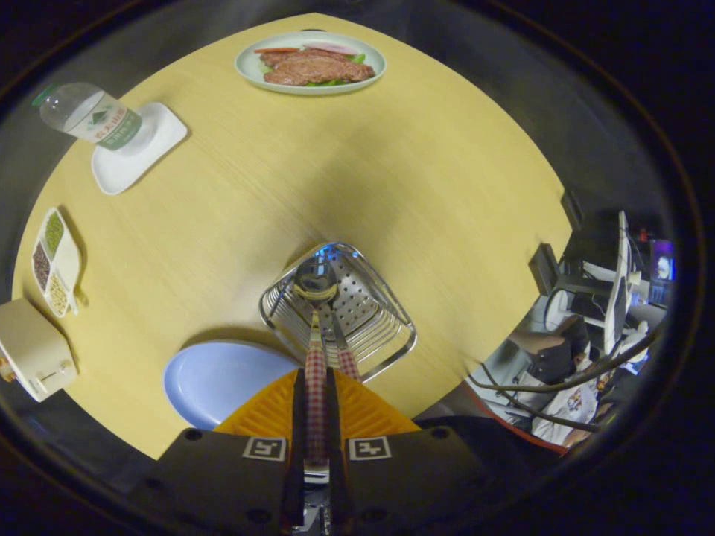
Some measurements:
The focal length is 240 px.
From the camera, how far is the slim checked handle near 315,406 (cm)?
Estimated at 9.5 centimetres.
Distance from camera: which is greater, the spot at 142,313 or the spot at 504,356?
It's the spot at 504,356.
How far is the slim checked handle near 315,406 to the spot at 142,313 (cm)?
Looks like 25.8 centimetres.
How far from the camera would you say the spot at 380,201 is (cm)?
Approximately 25.7 centimetres.
